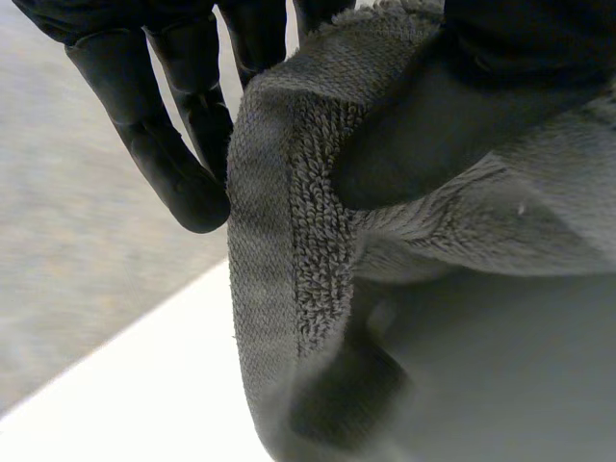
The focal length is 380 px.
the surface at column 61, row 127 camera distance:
579 millimeters
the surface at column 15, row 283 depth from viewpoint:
580 millimeters
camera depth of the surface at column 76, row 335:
624 millimeters
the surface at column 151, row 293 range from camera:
665 millimeters
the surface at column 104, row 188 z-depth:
613 millimeters
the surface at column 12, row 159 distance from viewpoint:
560 millimeters
